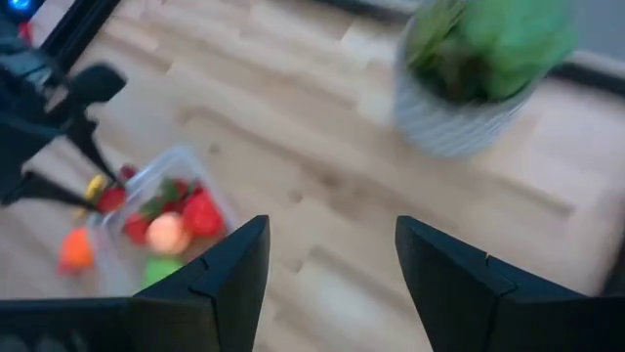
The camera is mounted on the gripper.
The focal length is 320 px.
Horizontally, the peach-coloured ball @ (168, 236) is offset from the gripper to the left.
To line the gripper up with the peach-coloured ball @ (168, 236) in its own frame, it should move 19 centimetres to the left and 15 centimetres down.
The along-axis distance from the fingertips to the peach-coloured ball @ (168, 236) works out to 24 centimetres.
